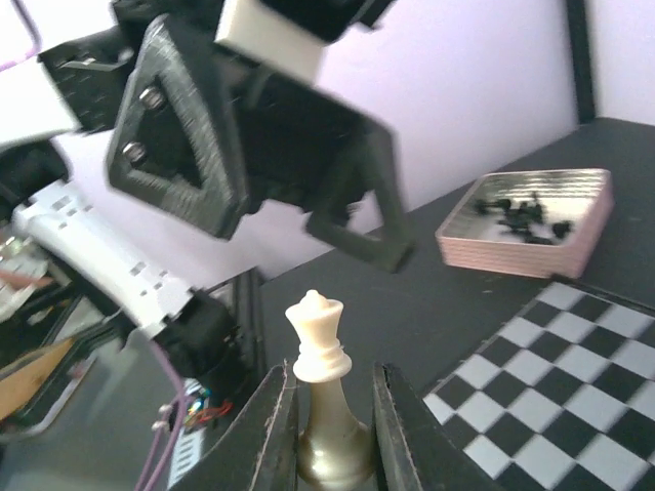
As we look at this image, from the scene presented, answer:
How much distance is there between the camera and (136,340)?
0.777m

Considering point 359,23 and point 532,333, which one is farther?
point 532,333

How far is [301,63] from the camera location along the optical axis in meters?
0.179

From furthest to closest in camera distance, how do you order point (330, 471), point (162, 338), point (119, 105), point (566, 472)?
point (162, 338), point (566, 472), point (119, 105), point (330, 471)

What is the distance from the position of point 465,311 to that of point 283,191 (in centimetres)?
36.4

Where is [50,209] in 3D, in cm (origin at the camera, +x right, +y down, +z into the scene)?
(-29.2, -3.8, 41.6)

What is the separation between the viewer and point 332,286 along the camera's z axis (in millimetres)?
655

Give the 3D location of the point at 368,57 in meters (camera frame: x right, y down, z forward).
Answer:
(0.070, -0.323, 0.688)

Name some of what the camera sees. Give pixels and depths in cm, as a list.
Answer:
- small chess figures (512, 207): 61.2 cm
- pinkish square tray (512, 257): 49.5 cm
- cream-white queen (323, 332): 8.9 cm

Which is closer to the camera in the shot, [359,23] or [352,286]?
[359,23]

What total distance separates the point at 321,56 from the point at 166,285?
1.174ft

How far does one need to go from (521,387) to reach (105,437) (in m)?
0.563

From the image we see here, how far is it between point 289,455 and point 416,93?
0.745 metres

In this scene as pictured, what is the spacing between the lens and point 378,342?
0.509 meters

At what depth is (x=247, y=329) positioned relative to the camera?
64.4 centimetres

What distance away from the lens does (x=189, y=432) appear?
510 millimetres

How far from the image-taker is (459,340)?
45.8cm

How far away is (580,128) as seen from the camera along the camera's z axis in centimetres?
75.3
